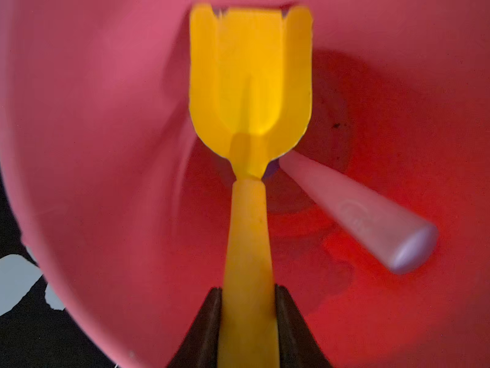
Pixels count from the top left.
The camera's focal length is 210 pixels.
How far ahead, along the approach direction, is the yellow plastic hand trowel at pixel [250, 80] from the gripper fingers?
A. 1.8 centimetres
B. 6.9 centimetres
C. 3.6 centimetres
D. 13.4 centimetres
B. 6.9 centimetres

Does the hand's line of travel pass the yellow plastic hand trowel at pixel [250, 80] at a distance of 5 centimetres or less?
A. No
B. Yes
A. No

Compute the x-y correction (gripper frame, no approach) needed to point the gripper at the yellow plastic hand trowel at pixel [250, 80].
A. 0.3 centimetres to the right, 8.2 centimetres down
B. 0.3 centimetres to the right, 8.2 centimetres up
B. 0.3 centimetres to the right, 8.2 centimetres up

